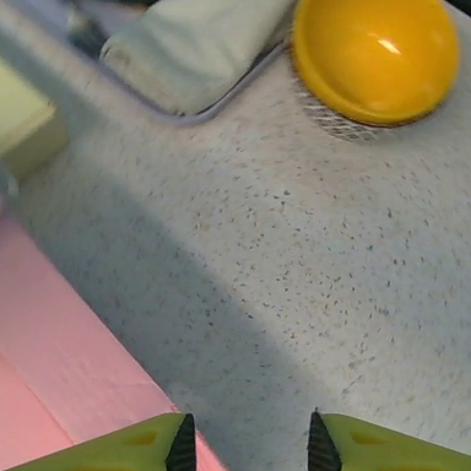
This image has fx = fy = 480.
<question>After a 8 in push forward along its pointing axis, is the end effector still shy of the orange-yellow bowl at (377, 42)?
a) No
b) Yes</question>
<answer>b)</answer>
<question>With a tolerance of 2 in, is the gripper pointed at the orange-yellow bowl?
a) No
b) Yes</question>
<answer>a)</answer>
